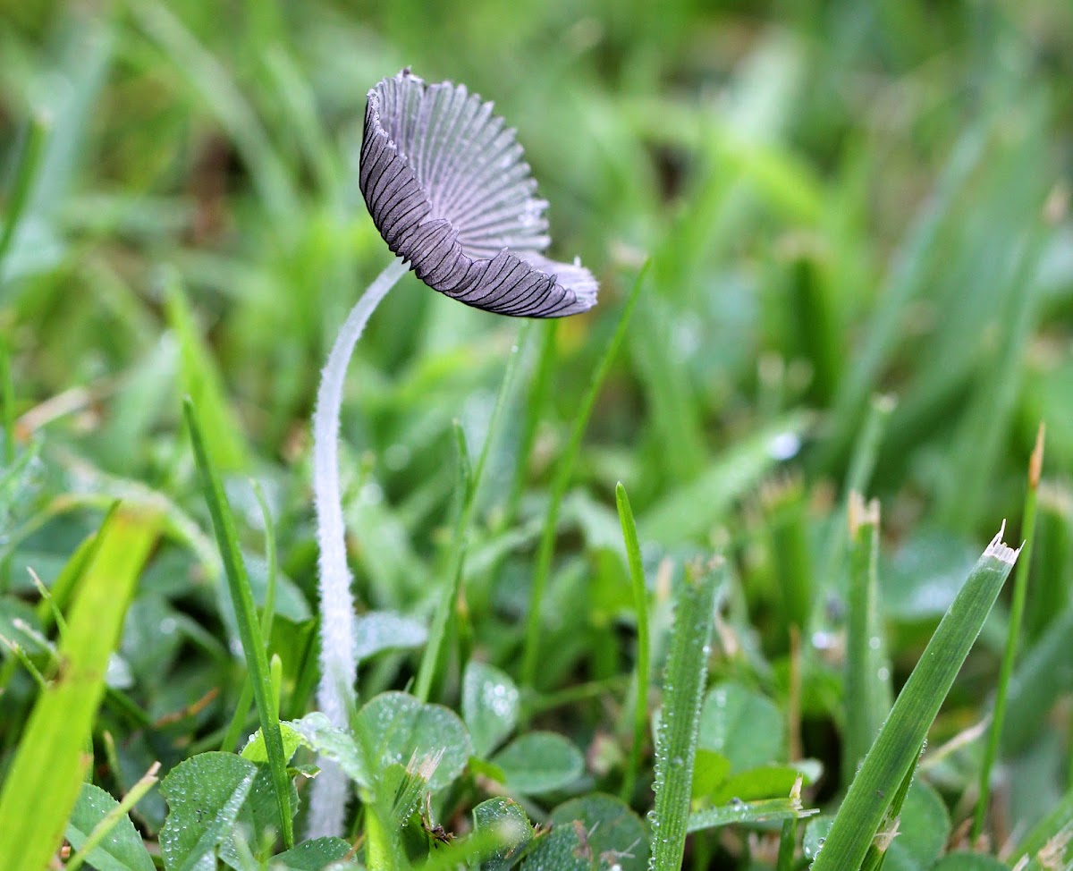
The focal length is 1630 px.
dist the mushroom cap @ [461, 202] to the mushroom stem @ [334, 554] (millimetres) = 22
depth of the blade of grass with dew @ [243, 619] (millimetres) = 89
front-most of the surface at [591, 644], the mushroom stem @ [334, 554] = mushroom stem @ [334, 554]
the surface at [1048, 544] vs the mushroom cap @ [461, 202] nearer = mushroom cap @ [461, 202]
